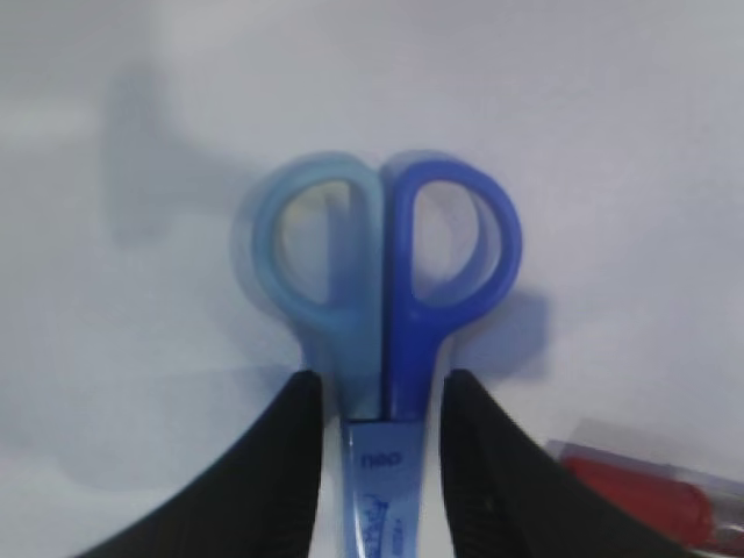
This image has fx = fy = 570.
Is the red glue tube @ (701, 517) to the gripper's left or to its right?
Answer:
right
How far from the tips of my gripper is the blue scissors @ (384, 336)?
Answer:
18 millimeters
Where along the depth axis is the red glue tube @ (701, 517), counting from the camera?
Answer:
127 millimeters
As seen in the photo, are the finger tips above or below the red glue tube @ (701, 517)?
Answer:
above
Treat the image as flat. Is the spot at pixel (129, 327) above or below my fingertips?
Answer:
above
